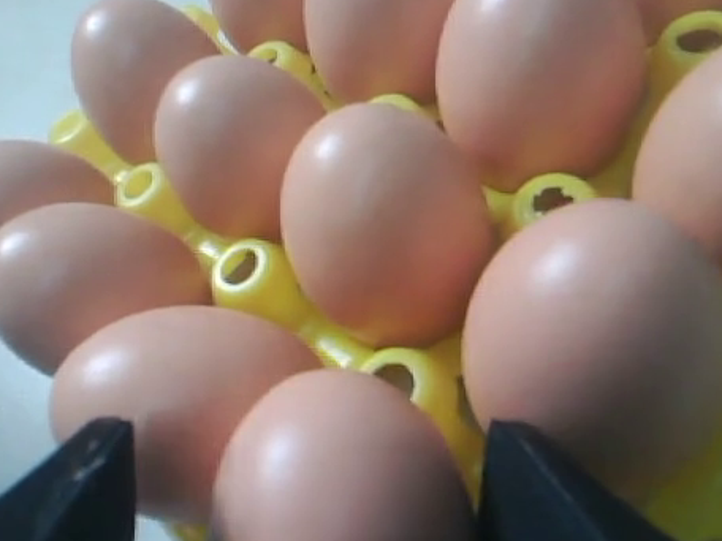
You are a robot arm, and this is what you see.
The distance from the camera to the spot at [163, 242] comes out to 17.9 cm.
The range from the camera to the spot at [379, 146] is 14.5 cm.
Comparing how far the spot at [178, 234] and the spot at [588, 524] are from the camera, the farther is the spot at [178, 234].
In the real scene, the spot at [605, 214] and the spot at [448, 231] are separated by 3.4 cm, point to point.
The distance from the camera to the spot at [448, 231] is 14.8 cm.
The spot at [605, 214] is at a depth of 12.0 cm.
